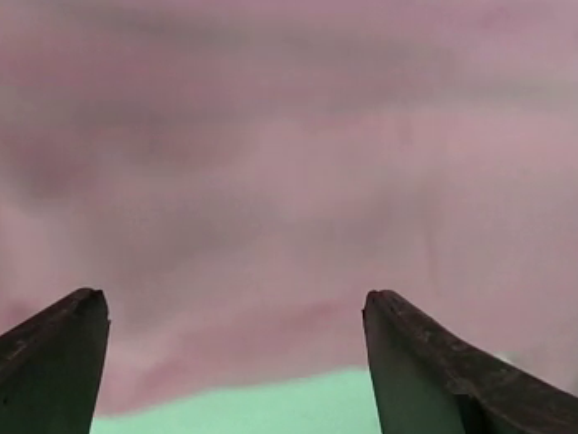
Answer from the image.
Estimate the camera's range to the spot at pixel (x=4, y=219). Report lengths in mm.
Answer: 171 millimeters
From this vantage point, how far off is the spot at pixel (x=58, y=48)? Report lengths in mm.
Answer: 146 millimeters
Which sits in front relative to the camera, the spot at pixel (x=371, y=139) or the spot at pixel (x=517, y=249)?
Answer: the spot at pixel (x=371, y=139)
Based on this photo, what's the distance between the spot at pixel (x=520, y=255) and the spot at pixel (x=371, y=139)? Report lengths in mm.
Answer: 83 millimeters
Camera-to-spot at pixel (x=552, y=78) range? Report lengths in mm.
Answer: 188 millimeters
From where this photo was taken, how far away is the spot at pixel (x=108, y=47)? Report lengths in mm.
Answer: 150 millimeters
